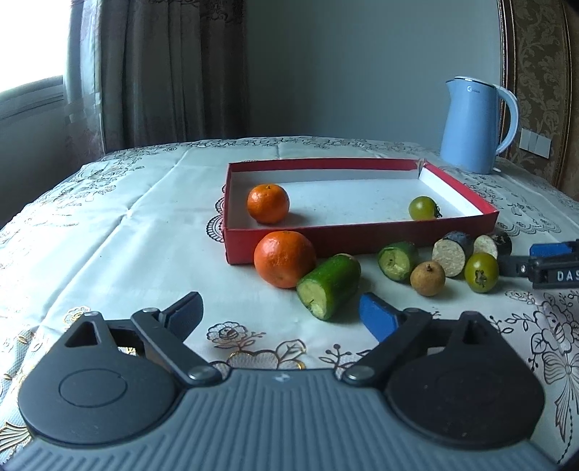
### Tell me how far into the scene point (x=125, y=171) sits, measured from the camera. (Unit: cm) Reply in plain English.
The depth of point (x=125, y=171) is 46.3 cm.

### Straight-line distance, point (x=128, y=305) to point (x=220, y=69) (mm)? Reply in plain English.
Between point (x=128, y=305) and point (x=220, y=69), the distance is 1234 mm.

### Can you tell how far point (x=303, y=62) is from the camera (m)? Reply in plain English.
Seen from the camera, point (x=303, y=62) lies at a depth of 1.128 m.

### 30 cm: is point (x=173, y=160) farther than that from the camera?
yes

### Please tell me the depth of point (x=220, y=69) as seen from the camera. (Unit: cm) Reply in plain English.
The estimated depth of point (x=220, y=69) from the camera is 108.6 cm.

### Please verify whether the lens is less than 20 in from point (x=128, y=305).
yes

